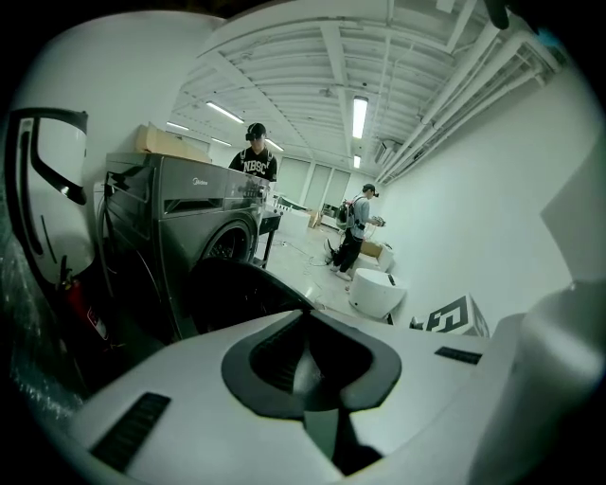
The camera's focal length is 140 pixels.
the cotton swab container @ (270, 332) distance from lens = not in view
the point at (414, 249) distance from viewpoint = 6ft
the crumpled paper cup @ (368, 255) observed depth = no crumpled paper cup visible
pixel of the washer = (204, 218)
